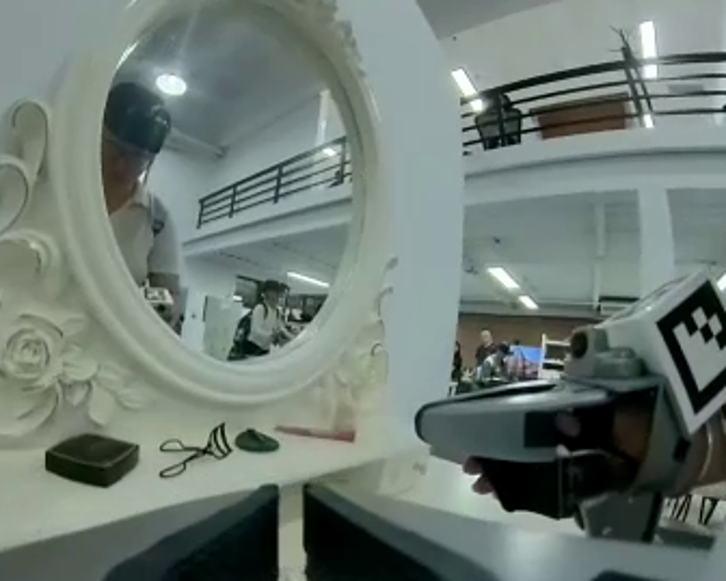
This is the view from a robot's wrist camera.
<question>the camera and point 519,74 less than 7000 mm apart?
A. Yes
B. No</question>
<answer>A</answer>
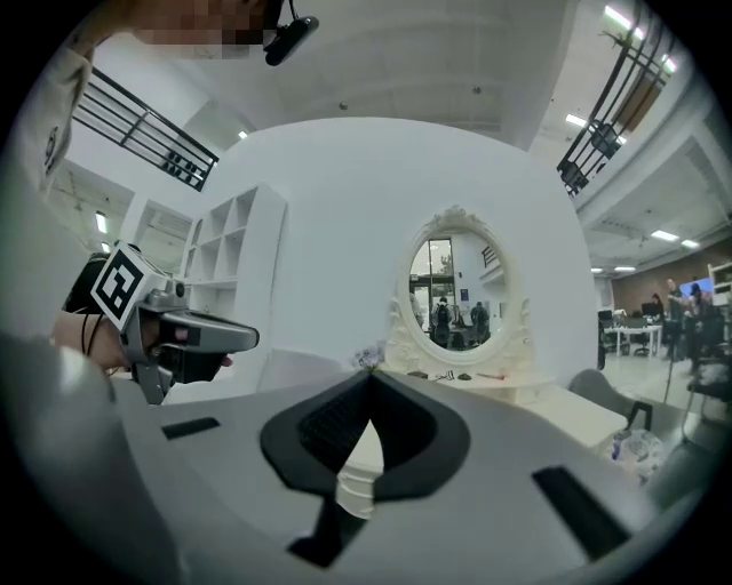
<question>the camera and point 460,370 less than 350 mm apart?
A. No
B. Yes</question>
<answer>A</answer>
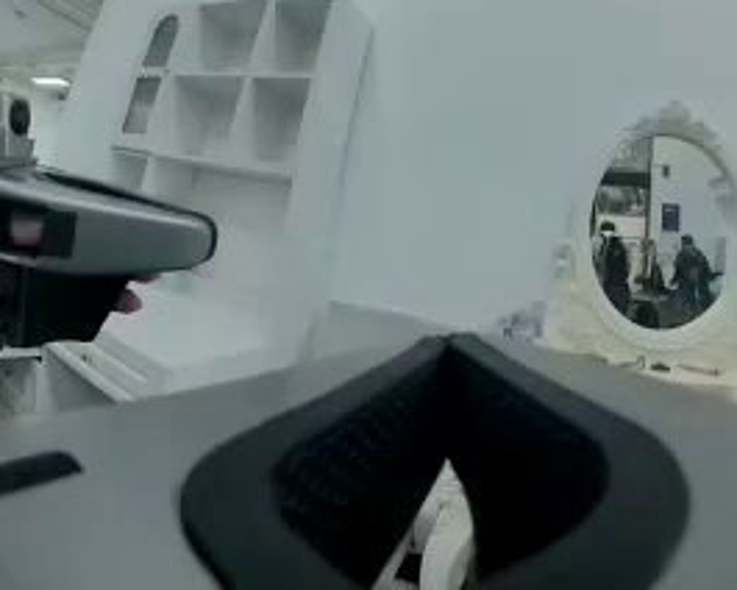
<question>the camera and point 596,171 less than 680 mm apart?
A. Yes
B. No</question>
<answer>B</answer>
